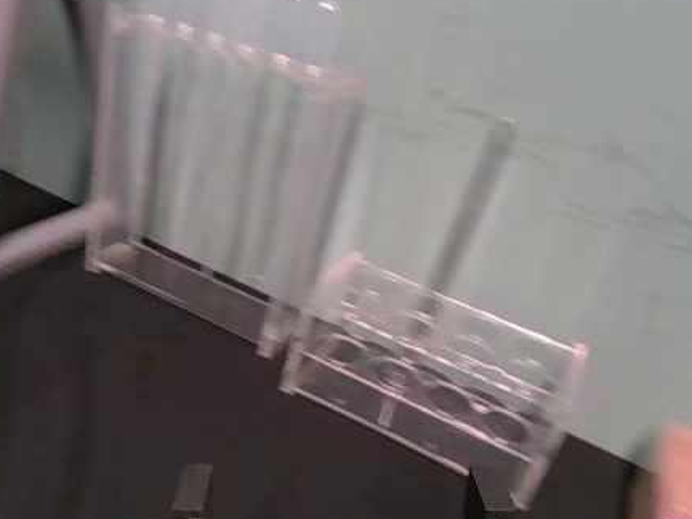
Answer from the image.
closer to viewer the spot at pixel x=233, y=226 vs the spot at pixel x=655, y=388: the spot at pixel x=655, y=388
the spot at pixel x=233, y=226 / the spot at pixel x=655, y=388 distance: 31.0 cm
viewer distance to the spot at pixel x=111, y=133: 41.6 cm
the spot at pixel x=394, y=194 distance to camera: 42.7 cm
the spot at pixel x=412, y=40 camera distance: 39.0 cm
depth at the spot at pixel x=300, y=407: 37.9 cm
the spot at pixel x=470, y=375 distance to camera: 42.4 cm
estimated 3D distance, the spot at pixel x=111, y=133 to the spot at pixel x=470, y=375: 28.9 cm
